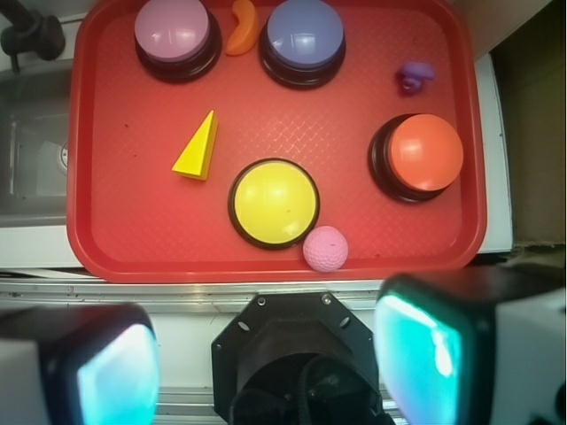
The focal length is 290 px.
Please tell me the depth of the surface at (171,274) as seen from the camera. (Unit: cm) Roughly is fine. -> Looks like 28 cm.
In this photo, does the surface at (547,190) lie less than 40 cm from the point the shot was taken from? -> yes
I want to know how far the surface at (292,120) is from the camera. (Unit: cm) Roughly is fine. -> Roughly 29 cm from the viewpoint.
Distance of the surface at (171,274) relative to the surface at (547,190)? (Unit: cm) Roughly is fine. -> They're about 39 cm apart.
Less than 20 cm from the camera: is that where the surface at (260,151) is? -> no
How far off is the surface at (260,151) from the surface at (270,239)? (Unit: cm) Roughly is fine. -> I'd say 9 cm.
